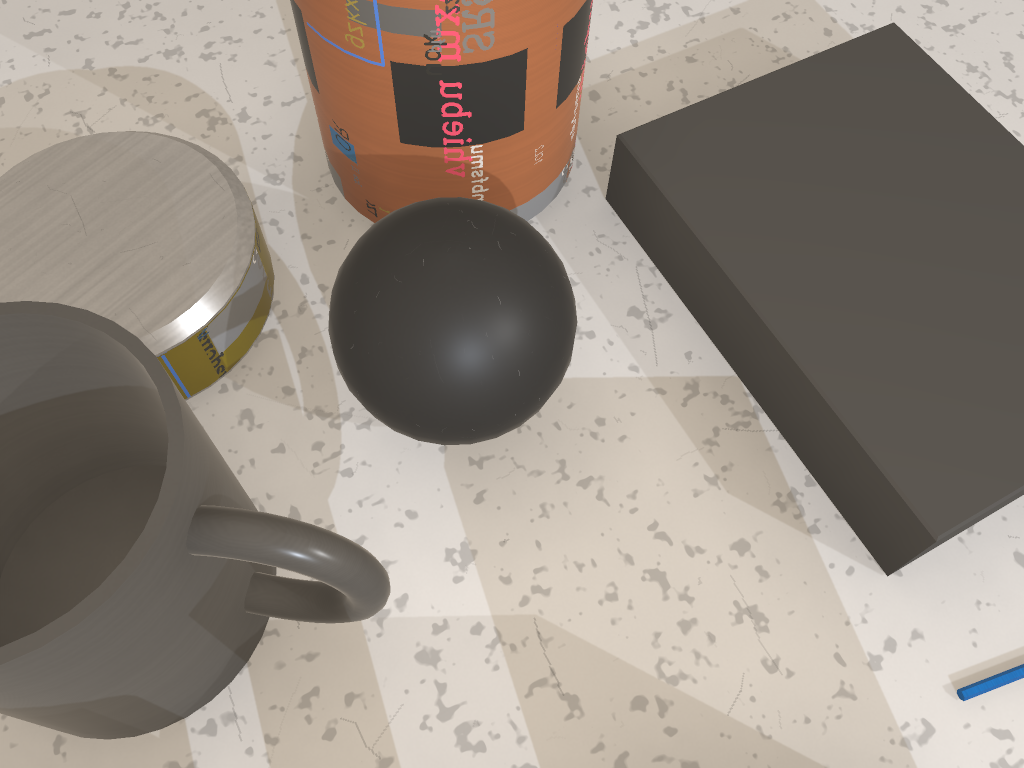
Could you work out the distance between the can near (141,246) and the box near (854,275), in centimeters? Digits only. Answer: 20.1
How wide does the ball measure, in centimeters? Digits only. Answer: 6.3
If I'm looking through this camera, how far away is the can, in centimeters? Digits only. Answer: 25.1
